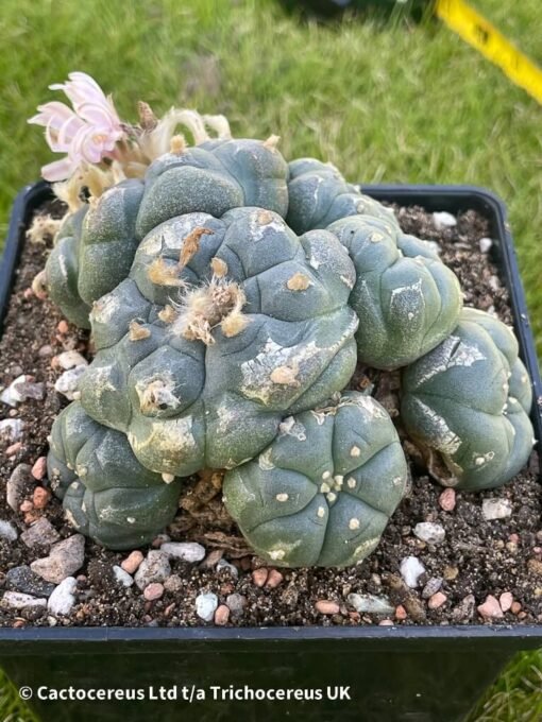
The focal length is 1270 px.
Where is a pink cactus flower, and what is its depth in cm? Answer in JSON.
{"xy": [79, 126], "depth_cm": 29.1}
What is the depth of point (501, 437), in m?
0.278
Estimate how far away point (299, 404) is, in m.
0.250
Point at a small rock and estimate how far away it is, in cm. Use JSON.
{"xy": [62, 560], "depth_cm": 28.0}
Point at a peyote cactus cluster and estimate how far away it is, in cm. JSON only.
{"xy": [266, 357], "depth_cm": 24.4}
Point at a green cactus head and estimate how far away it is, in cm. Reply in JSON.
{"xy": [151, 205], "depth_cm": 26.3}
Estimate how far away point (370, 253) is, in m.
0.261
